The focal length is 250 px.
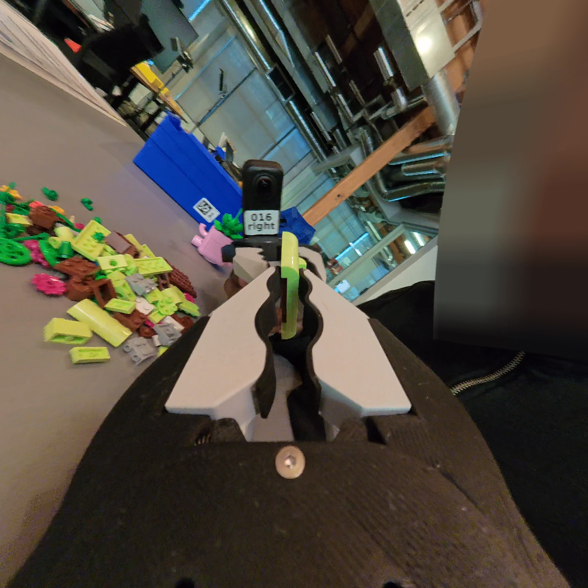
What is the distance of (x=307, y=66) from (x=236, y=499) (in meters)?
5.693

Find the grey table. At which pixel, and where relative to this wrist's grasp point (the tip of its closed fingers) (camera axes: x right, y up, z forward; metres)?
(63, 143), offset (-0.254, 0.152, 0.120)

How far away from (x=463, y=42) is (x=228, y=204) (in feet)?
10.540

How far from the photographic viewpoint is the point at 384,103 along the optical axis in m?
3.374

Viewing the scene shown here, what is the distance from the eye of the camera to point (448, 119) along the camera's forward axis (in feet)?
7.645

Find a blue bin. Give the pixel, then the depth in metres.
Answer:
(184, 178), 0.450 metres

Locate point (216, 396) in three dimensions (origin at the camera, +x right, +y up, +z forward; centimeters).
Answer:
(-2.1, -2.8, 6.7)

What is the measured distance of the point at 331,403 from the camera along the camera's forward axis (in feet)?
0.228

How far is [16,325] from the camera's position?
0.118m

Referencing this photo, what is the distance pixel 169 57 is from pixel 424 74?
4.416 meters

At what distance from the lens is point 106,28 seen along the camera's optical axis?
2182mm

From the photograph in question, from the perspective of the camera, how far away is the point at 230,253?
0.217 m

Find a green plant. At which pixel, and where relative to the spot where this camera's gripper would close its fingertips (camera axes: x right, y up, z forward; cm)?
(229, 226), offset (-9.7, 8.8, 22.0)

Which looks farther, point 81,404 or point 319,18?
point 319,18

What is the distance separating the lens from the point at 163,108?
11.828 feet

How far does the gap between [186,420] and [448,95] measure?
3189 mm

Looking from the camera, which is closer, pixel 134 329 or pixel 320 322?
pixel 320 322

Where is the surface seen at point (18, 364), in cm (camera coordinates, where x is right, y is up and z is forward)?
(-12.1, -3.1, 10.8)

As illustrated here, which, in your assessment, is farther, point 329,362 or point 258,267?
point 258,267

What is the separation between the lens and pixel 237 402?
0.066 meters
